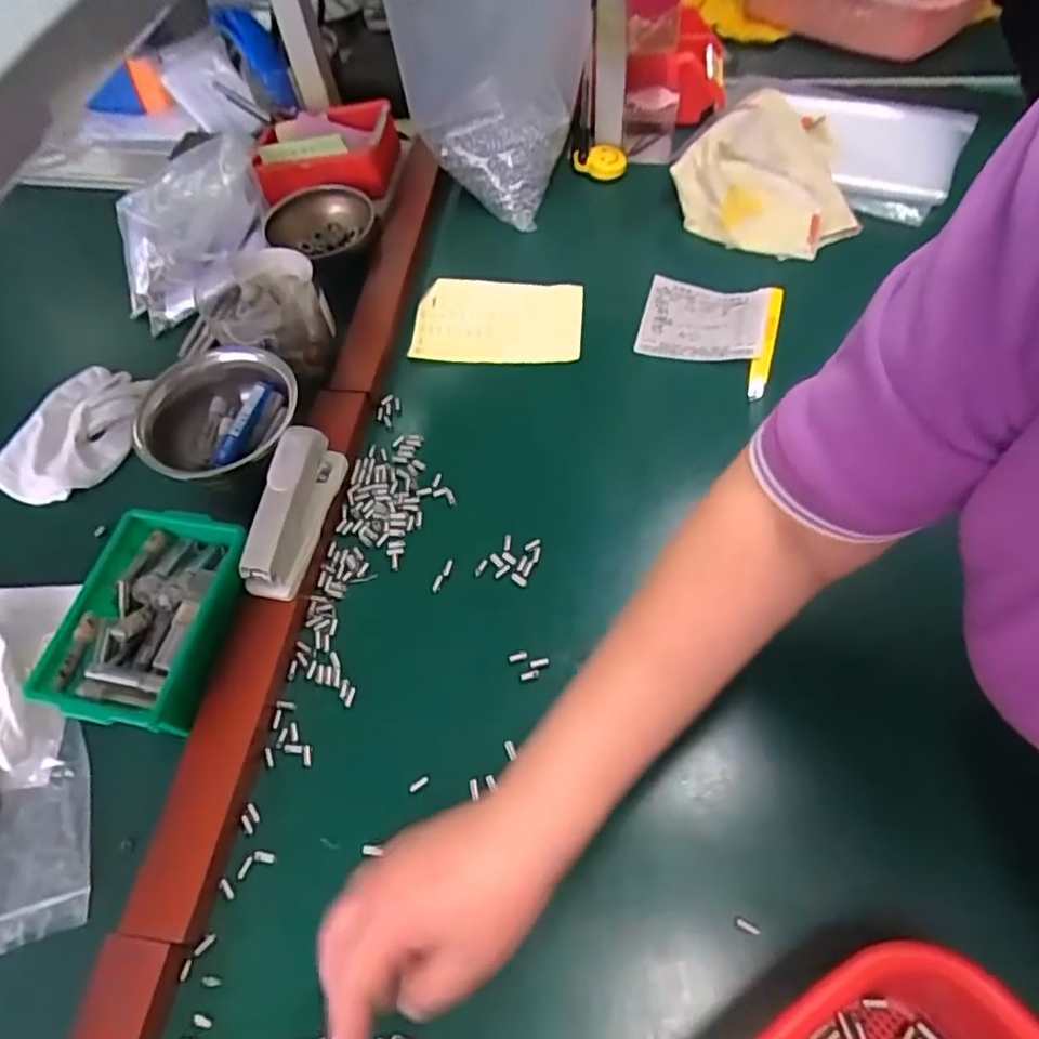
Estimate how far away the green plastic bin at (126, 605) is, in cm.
48.1
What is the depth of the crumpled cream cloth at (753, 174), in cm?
66.7
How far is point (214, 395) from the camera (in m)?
0.511
